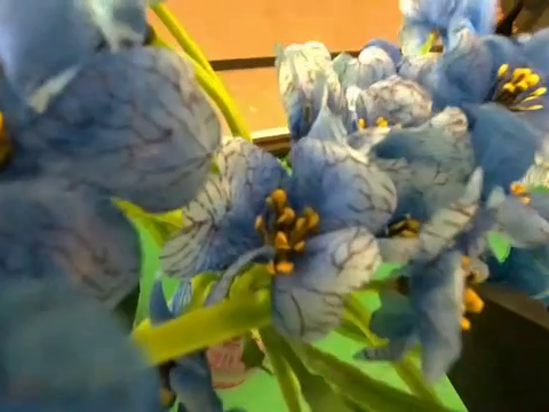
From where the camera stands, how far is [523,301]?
7.9 cm

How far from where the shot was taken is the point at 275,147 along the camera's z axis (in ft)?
1.28

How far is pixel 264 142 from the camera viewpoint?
39.5cm

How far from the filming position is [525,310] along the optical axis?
7.5cm

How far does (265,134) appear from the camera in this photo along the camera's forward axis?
403 mm

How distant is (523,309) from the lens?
7.6 cm

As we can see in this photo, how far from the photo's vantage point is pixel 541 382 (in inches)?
2.70
